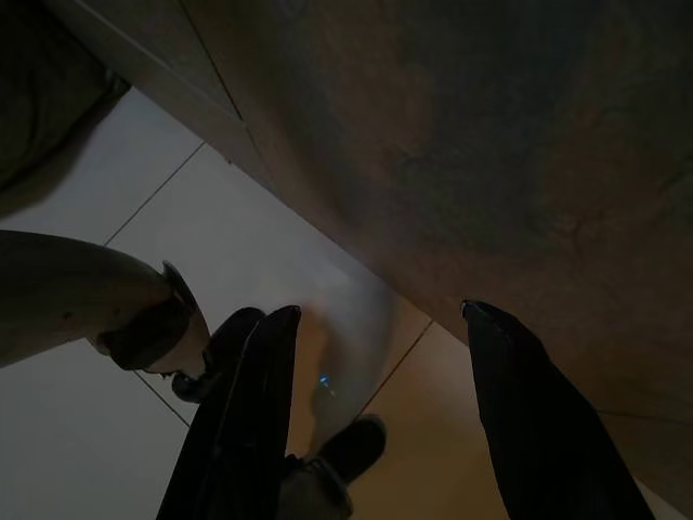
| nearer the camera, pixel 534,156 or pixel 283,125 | pixel 534,156 |
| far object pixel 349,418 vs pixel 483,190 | pixel 349,418 |
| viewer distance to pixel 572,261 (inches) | 10.2 |
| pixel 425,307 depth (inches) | 26.1 |
